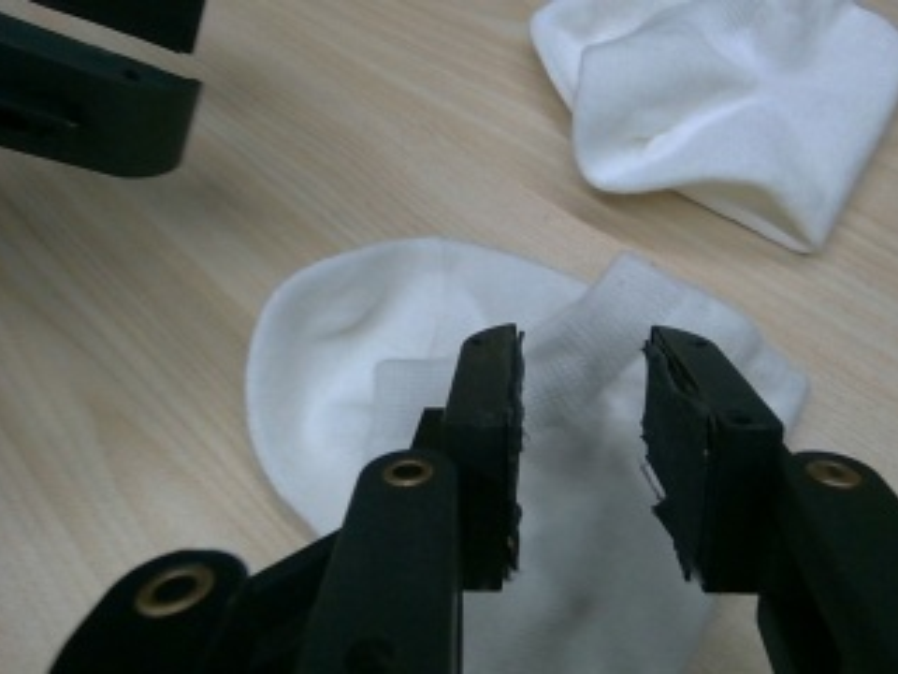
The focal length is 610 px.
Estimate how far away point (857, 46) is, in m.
0.166
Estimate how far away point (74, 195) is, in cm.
17.2
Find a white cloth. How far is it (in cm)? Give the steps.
Location: (731, 94)
Opposite edges: (531, 35), (876, 142)
Size in the image = √((876 − 531)² + (142 − 35)²) = 361 px
Physical size ≈ 10.1 cm
Depth = focal length × physical size / size in the image = 610 × 10.1 / 361 = 17.1 cm
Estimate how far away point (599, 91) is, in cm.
14.9
